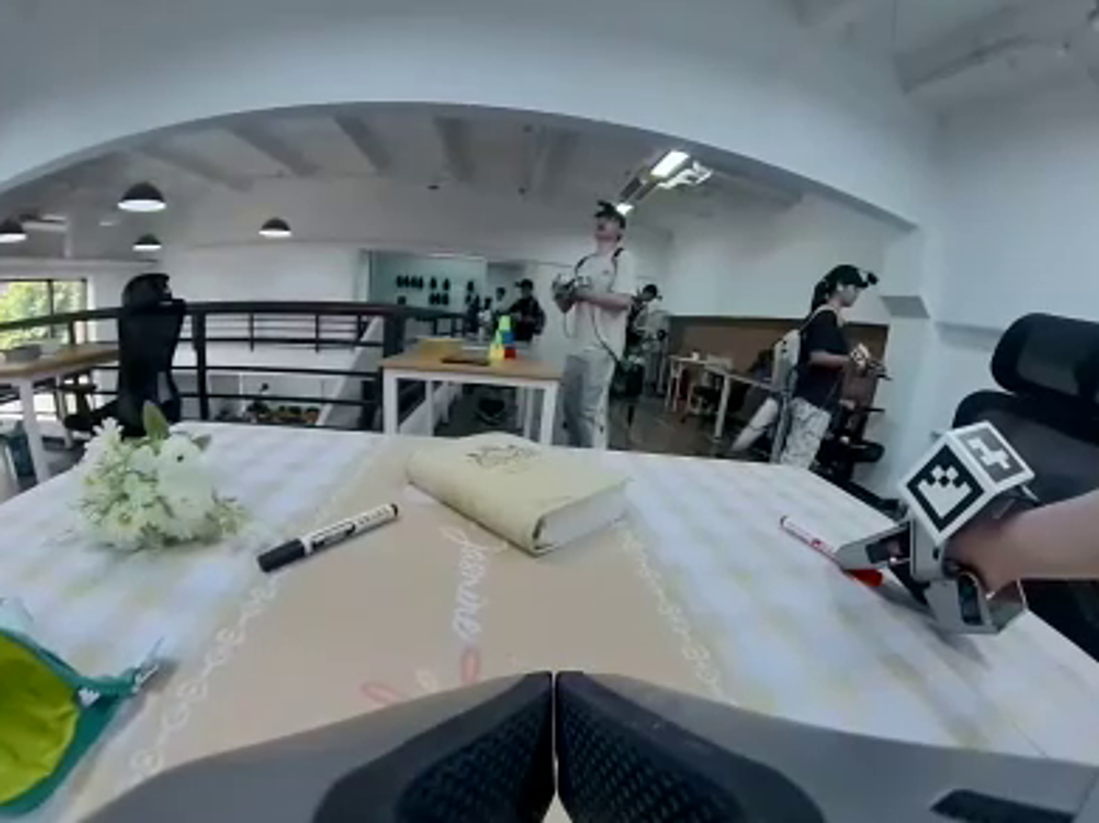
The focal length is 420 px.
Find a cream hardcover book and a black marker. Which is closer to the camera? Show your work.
Cream hardcover book: at (539, 497), depth ≈ 40.2 cm
Black marker: at (328, 536), depth ≈ 35.5 cm
Compare the depths: 35.5 < 40.2
Closer to the camera: black marker
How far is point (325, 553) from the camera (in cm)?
34.6
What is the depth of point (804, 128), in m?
1.962
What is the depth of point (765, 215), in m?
3.787
